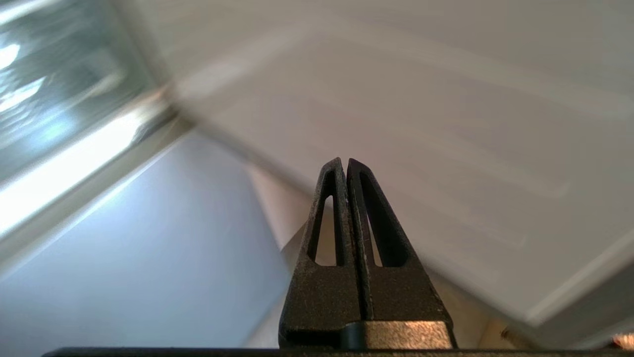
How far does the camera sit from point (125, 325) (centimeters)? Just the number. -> 58.1
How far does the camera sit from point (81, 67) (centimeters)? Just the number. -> 45.4
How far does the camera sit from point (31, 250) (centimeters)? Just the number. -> 41.3
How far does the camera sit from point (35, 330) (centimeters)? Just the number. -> 45.6
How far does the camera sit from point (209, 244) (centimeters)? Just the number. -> 67.5
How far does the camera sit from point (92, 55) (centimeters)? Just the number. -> 45.7
